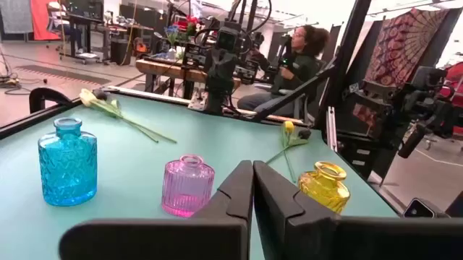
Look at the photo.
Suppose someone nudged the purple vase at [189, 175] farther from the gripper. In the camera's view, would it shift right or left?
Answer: left
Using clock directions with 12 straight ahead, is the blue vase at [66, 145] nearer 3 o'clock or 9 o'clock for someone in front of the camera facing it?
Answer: 3 o'clock
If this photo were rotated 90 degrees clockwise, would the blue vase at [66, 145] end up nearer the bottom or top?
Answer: top
